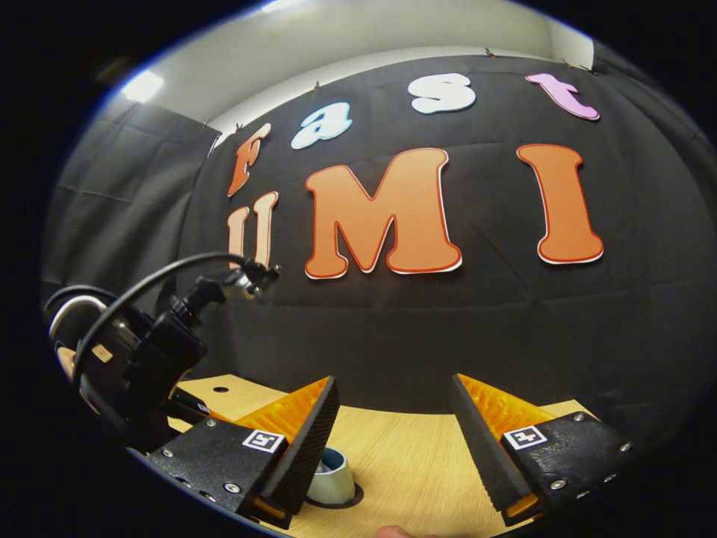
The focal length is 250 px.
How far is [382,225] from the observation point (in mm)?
475

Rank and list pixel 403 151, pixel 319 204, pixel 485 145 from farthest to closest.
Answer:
pixel 319 204
pixel 403 151
pixel 485 145

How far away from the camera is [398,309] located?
453mm

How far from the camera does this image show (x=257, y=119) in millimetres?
912

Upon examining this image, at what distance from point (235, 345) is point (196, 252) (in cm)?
51.2

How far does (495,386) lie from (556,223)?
1.197 feet

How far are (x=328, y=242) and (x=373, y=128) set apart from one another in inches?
14.36

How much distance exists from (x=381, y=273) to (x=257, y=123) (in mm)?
1081

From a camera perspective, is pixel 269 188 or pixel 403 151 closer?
pixel 403 151

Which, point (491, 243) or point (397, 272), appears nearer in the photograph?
point (491, 243)

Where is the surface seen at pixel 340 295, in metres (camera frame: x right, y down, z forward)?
(-0.040, 0.065, 0.520)

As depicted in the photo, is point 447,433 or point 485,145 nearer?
point 447,433

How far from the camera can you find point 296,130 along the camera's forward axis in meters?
0.706

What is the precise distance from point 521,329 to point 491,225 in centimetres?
21.9

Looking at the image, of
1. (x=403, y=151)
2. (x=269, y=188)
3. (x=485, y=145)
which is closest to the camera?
(x=485, y=145)

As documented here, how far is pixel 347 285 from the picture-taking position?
1.683 feet

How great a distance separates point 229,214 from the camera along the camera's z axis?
2.668 ft

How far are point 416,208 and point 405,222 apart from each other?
1.43 inches

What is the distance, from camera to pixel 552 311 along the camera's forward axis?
0.310m

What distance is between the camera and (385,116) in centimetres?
52.2

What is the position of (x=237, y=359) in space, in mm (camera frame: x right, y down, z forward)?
(-430, 342, 703)

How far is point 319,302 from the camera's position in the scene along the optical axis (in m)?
0.549

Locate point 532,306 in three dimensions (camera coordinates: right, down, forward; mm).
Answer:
(298, 73, 330)
